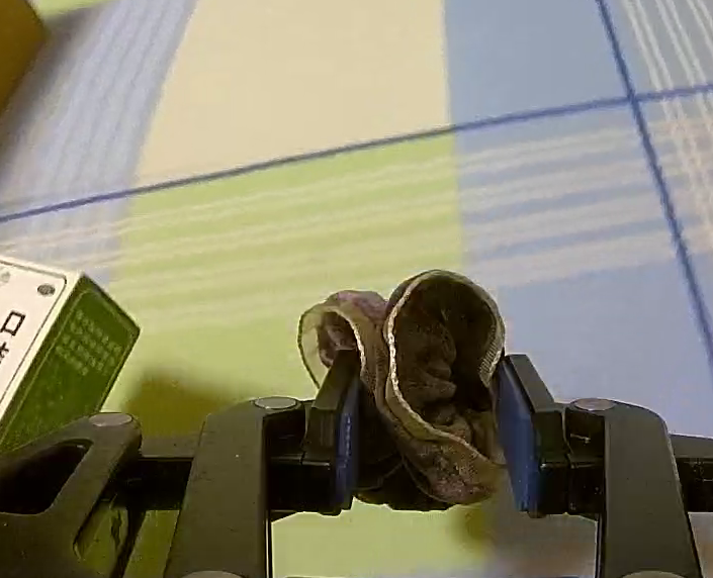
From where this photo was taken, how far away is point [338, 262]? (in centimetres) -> 28.2
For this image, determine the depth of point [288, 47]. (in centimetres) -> 36.5
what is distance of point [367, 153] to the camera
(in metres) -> 0.309
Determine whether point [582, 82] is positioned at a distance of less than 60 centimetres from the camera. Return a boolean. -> true
